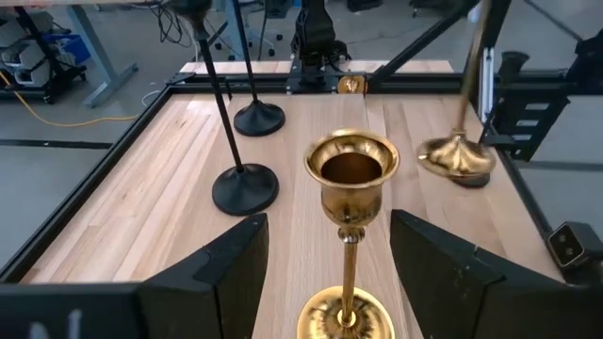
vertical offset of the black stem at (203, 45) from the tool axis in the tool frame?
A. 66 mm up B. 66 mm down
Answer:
A
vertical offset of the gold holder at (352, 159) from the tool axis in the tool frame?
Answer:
20 mm up.
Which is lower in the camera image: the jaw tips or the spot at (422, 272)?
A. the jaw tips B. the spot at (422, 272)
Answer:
B
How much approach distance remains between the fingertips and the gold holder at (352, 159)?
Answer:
15 mm.
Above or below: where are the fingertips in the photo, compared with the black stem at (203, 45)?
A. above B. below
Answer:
B
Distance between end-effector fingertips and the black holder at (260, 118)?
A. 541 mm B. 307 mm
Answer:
B
